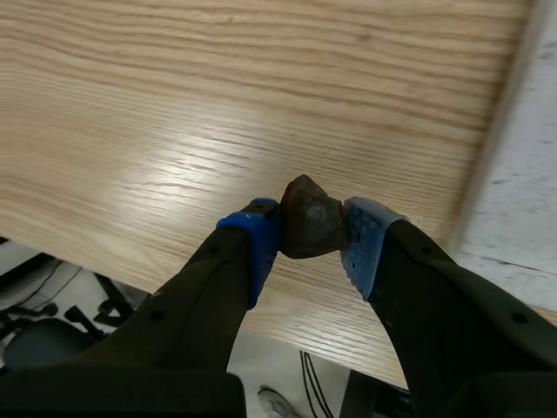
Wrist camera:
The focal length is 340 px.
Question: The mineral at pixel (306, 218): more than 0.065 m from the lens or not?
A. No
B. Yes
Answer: B

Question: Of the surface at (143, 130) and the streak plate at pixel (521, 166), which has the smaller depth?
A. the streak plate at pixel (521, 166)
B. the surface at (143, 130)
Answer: A

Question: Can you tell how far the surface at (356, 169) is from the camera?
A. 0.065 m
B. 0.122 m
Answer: B

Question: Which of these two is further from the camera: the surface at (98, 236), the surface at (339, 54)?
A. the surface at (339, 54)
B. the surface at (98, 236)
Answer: B

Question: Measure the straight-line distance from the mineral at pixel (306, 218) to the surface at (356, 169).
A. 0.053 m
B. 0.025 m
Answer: B

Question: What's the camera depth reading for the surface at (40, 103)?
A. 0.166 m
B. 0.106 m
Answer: A

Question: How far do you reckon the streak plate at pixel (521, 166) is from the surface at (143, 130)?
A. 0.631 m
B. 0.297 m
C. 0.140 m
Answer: C

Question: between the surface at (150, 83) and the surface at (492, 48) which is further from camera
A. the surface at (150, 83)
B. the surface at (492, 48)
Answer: A

